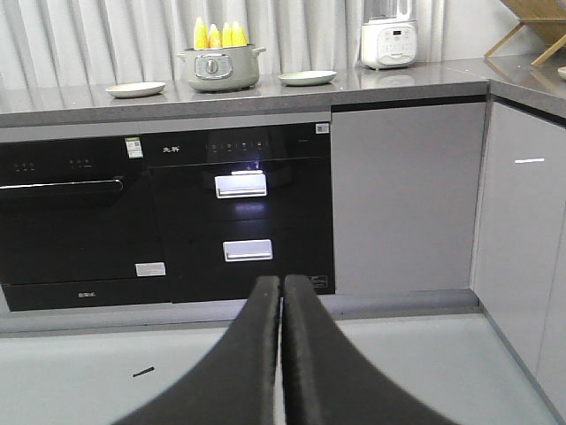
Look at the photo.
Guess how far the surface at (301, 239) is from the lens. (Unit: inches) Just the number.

59.2

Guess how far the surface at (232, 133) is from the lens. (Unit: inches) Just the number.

53.6

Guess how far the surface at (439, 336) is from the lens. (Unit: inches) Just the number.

58.8

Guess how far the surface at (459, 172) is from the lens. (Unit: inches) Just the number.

54.9

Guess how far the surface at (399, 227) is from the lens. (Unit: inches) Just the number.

58.1

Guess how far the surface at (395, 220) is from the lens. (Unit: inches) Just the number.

57.8

